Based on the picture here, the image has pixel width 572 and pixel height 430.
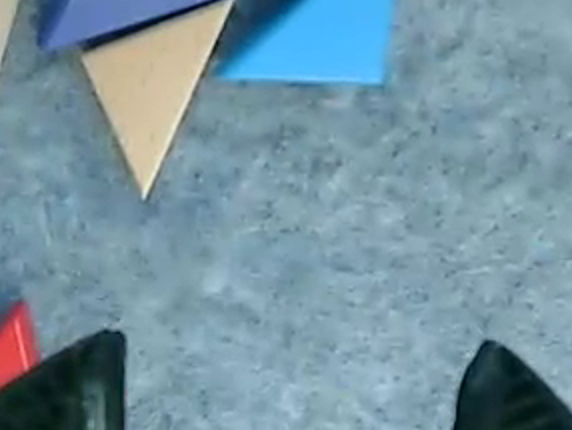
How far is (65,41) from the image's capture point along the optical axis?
0.18m

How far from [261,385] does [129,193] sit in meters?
0.06

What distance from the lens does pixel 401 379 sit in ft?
0.74

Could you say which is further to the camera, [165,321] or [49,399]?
[165,321]

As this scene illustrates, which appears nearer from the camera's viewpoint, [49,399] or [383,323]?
[49,399]

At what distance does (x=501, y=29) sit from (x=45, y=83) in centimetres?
9.7

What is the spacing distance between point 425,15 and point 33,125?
8.7 cm

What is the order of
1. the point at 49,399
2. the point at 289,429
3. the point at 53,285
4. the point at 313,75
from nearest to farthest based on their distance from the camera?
the point at 49,399 → the point at 313,75 → the point at 53,285 → the point at 289,429

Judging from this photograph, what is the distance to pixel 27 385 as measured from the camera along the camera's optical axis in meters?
0.11

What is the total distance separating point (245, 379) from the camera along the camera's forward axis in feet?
0.73

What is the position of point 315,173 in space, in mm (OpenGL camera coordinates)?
(6, 9, -203)

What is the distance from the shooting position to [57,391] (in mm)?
106

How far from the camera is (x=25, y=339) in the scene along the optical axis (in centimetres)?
20.6

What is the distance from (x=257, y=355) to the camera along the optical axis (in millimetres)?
219

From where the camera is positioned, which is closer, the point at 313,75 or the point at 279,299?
the point at 313,75

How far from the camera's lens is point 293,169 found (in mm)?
202

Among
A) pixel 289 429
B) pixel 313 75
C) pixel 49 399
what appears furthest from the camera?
pixel 289 429

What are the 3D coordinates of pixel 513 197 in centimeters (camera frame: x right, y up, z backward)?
(5.0, 0.4, -21.0)

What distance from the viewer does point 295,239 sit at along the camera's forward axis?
209 mm

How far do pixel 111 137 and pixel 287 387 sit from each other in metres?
0.08

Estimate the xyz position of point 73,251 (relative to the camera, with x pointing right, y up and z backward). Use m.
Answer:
(-0.049, -0.008, -0.205)

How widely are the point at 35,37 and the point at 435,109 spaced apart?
87mm

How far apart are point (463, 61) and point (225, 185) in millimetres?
58
